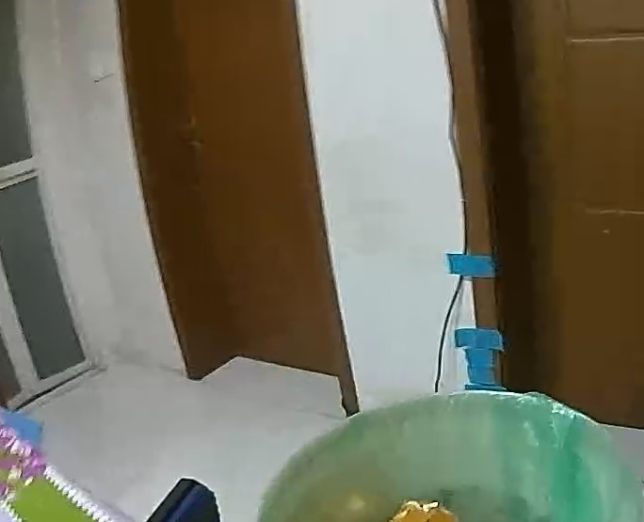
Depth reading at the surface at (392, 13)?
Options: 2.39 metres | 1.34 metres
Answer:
1.34 metres
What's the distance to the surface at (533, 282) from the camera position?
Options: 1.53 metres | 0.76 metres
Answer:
1.53 metres
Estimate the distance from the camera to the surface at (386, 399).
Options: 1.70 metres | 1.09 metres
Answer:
1.70 metres
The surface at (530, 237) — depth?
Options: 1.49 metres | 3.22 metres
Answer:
1.49 metres
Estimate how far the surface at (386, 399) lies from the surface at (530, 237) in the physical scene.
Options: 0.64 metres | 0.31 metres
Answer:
0.64 metres
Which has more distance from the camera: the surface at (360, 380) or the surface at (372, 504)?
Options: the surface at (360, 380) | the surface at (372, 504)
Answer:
the surface at (360, 380)
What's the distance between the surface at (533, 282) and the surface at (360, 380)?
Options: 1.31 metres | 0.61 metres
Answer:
0.61 metres
